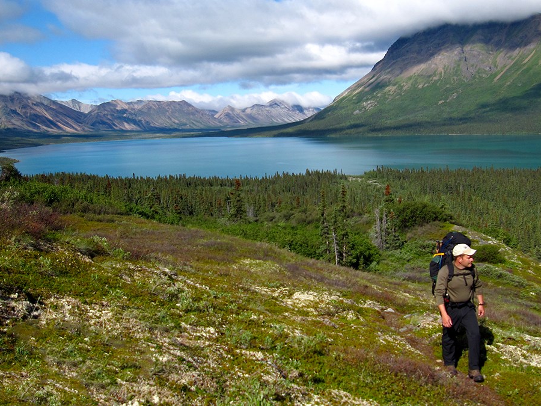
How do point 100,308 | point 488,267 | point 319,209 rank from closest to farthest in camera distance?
point 100,308
point 488,267
point 319,209

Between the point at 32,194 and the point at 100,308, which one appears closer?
the point at 100,308

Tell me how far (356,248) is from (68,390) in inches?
2437

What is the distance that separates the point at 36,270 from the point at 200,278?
6.28 m

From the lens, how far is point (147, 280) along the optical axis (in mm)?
14280

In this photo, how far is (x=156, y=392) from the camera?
7.98 metres

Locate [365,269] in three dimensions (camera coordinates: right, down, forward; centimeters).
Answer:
(1477, 1043, 6194)

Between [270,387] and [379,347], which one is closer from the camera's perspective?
[270,387]

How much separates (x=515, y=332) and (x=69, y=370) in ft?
48.9

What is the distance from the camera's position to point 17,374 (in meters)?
7.91

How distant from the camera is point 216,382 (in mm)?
8695

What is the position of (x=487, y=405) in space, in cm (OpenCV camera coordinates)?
(514, 479, 935)

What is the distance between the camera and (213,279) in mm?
17334

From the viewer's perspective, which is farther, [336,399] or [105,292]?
[105,292]

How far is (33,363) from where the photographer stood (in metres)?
8.32

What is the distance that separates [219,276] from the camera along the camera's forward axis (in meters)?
18.5

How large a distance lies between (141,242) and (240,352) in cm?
1646

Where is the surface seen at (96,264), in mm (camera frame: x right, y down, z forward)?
(-6244, 2213, 14549)

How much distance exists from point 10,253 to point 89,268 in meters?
2.37

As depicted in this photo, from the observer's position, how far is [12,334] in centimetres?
917

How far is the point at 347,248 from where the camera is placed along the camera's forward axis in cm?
6488

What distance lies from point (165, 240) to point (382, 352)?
2029 centimetres

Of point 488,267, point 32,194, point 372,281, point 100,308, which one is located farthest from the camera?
point 488,267
